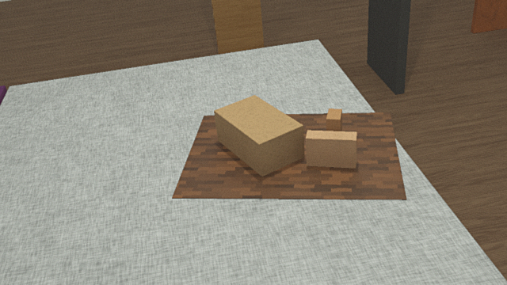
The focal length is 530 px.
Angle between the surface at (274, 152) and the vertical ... 0°
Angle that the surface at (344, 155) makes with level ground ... 90°
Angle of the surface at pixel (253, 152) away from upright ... 0°
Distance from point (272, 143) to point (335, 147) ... 4 inches
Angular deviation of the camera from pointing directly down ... 58°
